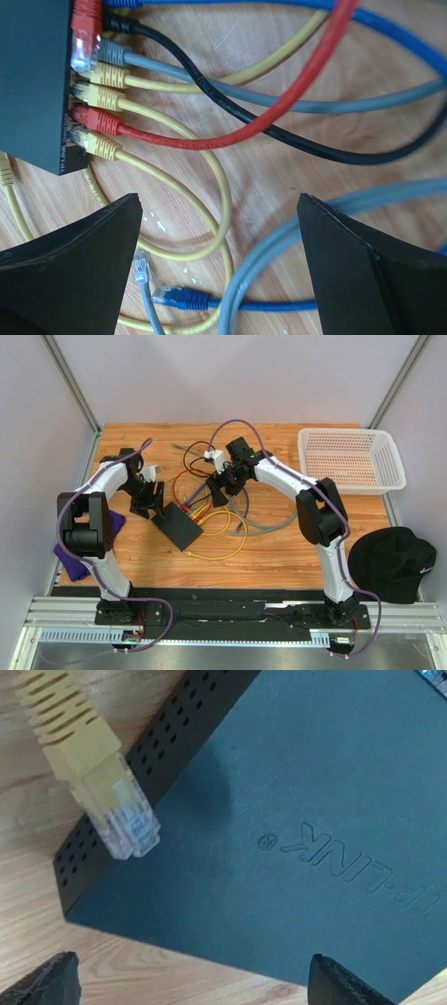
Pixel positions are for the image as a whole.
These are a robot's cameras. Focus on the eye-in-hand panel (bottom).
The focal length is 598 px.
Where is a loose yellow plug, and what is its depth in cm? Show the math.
Pixel: (103, 791)
Opposite edges: (29, 723), (84, 686)
Span in pixels = sqrt((84 - 29)^2 + (723 - 686)^2) = 66 px
Actual span ≈ 1.4 cm
Depth = focal length * actual span / span in pixels = 598 * 1.4 / 66 = 12.7 cm
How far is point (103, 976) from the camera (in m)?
0.22
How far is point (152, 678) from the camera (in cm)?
14.6
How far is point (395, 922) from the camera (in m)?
0.21
